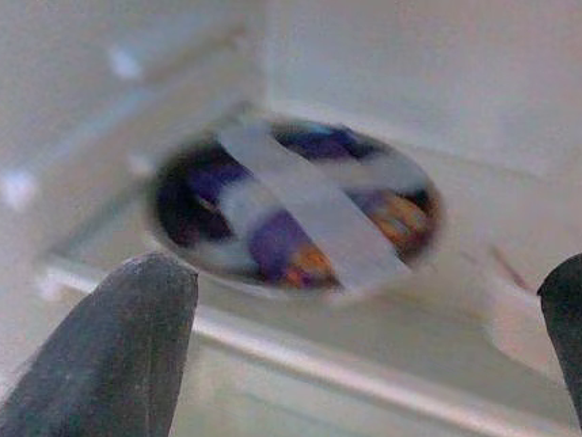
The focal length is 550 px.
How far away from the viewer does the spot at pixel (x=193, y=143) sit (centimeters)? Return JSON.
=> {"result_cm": 34.6}
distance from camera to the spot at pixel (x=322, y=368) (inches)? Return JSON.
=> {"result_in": 9.7}
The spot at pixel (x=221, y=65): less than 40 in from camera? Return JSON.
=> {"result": true}
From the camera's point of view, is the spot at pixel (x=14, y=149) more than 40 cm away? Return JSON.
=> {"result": false}
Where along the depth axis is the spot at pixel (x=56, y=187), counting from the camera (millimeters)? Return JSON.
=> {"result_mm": 285}
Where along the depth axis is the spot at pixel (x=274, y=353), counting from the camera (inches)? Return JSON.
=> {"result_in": 9.9}
